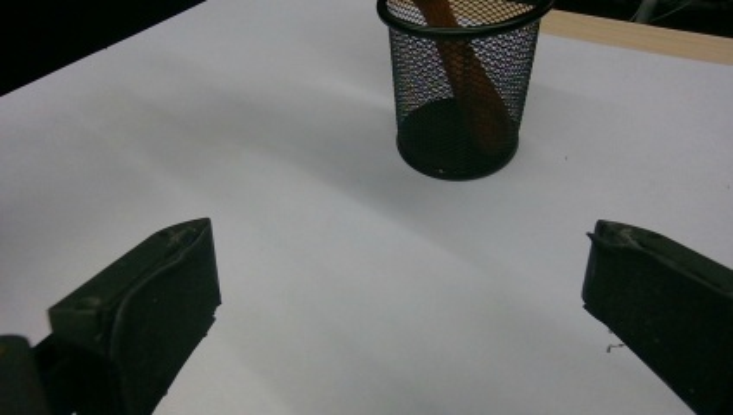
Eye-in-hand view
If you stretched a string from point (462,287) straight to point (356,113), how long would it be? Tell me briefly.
The 3D distance between point (462,287) and point (356,113) comes to 16.9 centimetres.

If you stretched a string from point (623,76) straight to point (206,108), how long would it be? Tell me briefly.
The 3D distance between point (623,76) and point (206,108) comes to 34.3 centimetres.

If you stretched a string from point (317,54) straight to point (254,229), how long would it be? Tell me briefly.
The 3D distance between point (317,54) and point (254,229) comes to 21.6 centimetres.

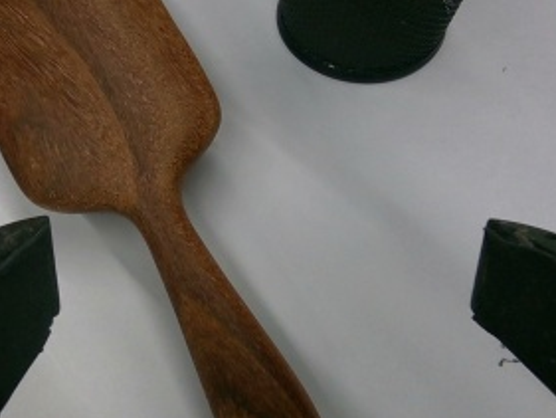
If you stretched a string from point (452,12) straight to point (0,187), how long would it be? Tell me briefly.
The 3D distance between point (452,12) and point (0,187) comes to 21.0 centimetres.

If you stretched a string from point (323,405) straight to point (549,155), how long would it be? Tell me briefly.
The 3D distance between point (323,405) and point (549,155) comes to 14.0 centimetres.

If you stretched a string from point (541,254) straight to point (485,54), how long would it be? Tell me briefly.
The 3D distance between point (541,254) and point (485,54) comes to 16.9 centimetres.

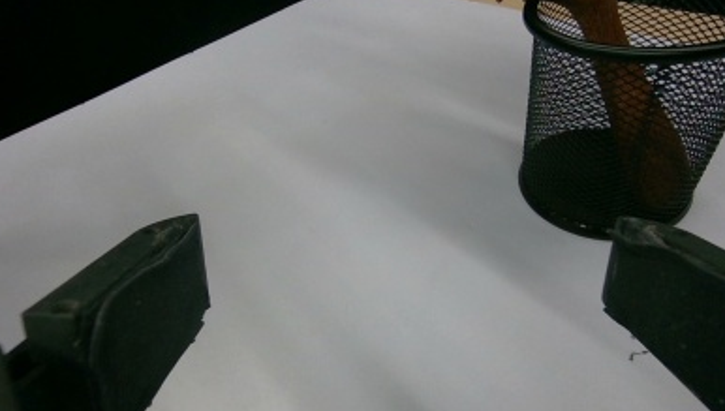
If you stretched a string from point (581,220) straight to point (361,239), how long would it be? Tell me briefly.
The 3D distance between point (581,220) and point (361,239) comes to 11.2 centimetres.

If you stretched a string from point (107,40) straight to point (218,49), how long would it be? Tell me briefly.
The 3D distance between point (107,40) and point (218,49) comes to 23.2 centimetres.

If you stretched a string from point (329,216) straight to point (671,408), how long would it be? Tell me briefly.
The 3D distance between point (329,216) and point (671,408) comes to 17.6 centimetres.

